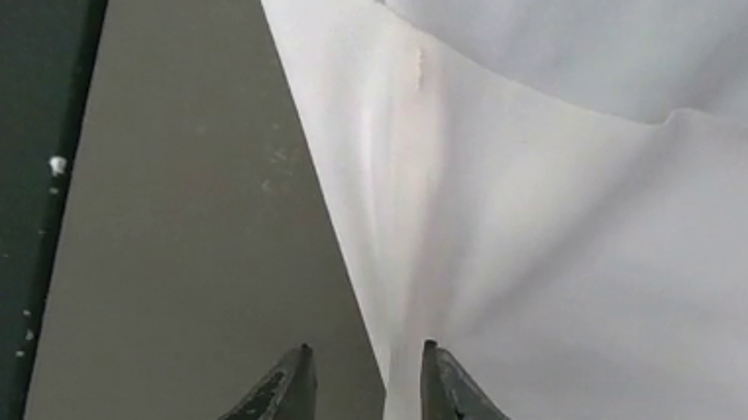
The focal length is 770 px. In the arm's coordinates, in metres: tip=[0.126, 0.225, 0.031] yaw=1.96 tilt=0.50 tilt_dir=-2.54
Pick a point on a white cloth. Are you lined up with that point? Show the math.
White cloth: pixel (650, 59)
Going straight down, the gripper lands at: (382, 310)
Error right in the image ≈ 0.051 m
Error up in the image ≈ 0.057 m
Image right, in the arm's axes = (cos(yaw), sin(yaw)) = (cos(1.96), sin(1.96)) = (-0.379, 0.925)
Image up, in the arm's axes = (-sin(yaw), cos(yaw)) = (-0.925, -0.379)
Move = error right * image right + error up * image up = 0.051 * (-0.379, 0.925) + 0.057 * (-0.925, -0.379) = (-0.072, 0.026) m
New position = tip + move = (0.126, 0.225) + (-0.072, 0.026) = (0.054, 0.251) m
Distance to move = sqrt((-0.072)^2 + 0.026^2) = 0.077 m
Lined up (within 0.02 m)? 0.077 >= 0.02, so no
